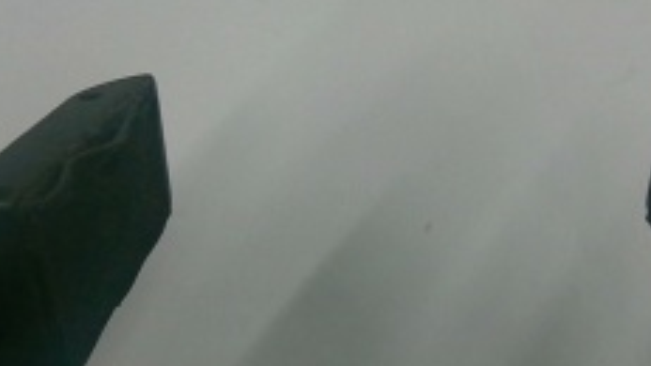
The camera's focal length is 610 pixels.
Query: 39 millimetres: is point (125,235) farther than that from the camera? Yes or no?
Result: yes
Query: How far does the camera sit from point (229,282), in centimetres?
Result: Depth: 13.1 centimetres.
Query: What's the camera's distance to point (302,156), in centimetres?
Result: It's 14.3 centimetres away.
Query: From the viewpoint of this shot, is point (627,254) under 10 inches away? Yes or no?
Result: yes
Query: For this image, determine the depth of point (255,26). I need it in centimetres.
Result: The camera is 16.5 centimetres from point (255,26).
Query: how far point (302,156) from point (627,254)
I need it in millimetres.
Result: That's roughly 73 millimetres.
